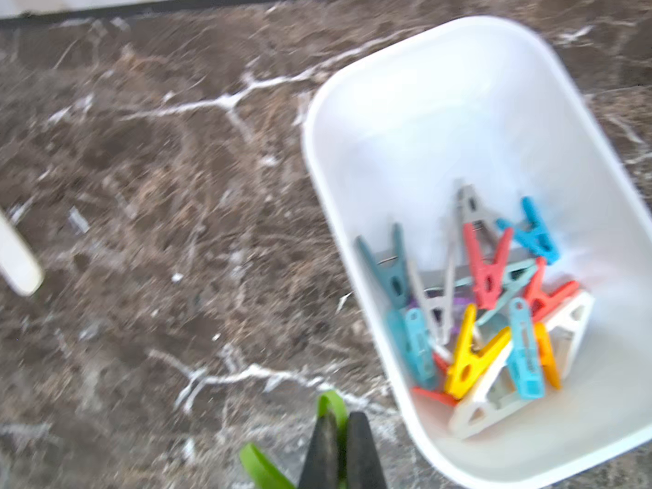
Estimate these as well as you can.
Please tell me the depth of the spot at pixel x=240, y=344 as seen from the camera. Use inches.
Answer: The z-distance from the camera to the spot at pixel x=240, y=344 is 9.5 in.
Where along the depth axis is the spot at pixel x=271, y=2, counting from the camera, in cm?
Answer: From where the picture was taken, the spot at pixel x=271, y=2 is about 30.6 cm away.
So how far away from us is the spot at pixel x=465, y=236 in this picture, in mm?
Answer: From where the picture was taken, the spot at pixel x=465, y=236 is about 216 mm away.
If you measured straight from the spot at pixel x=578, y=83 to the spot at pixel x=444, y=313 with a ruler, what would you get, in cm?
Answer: The distance from the spot at pixel x=578, y=83 to the spot at pixel x=444, y=313 is 21.6 cm.
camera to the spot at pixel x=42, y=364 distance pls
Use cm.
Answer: The spot at pixel x=42, y=364 sits 25.7 cm from the camera.
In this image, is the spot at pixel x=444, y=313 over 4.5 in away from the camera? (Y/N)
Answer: Y
